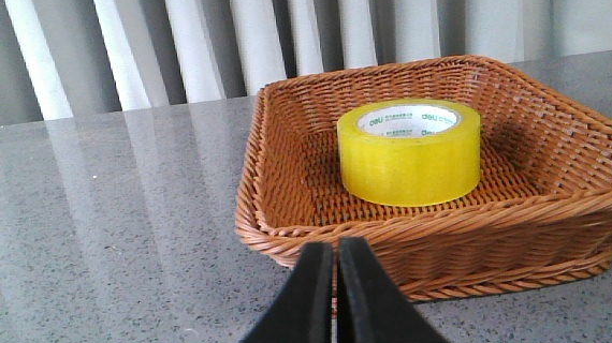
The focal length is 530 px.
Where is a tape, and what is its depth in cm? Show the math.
Location: (409, 150)
Opposite edges: (339, 152), (479, 152)
Size in the image = 479 - 339 = 140 px
Physical size ≈ 10.2 cm
Distance = focal length × physical size / size in the image = 530 × 10.2 / 140 = 38.6 cm
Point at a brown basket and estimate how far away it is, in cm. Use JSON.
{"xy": [573, 179], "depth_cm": 35.2}
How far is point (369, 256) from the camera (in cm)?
10.3
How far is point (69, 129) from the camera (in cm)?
68.6
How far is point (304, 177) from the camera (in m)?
0.438
